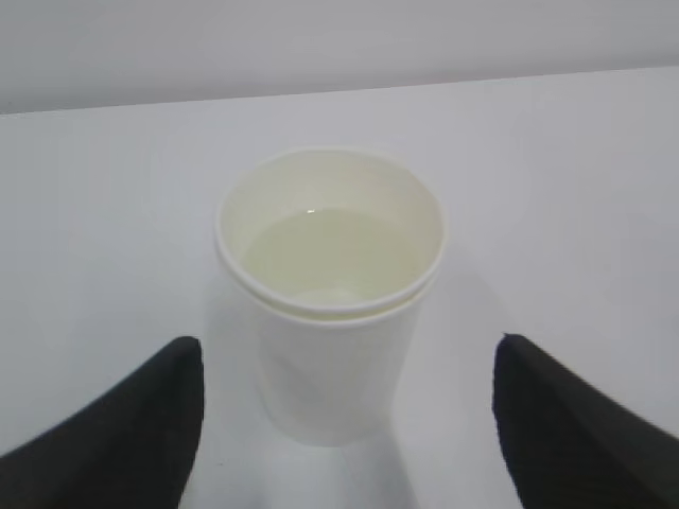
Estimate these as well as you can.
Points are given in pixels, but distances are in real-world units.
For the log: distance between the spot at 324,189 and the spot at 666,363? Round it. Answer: The spot at 666,363 lies at a distance from the spot at 324,189 of about 0.16 m.
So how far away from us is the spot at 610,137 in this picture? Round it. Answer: The distance from the camera to the spot at 610,137 comes out to 0.36 m.
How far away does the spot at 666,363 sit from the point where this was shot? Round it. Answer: The camera is separated from the spot at 666,363 by 0.22 m.
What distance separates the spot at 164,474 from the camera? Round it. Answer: The distance from the camera to the spot at 164,474 comes out to 0.09 m.
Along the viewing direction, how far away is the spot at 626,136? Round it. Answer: The estimated depth of the spot at 626,136 from the camera is 0.36 m.
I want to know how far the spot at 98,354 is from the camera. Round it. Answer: In camera coordinates, the spot at 98,354 has a depth of 0.22 m.
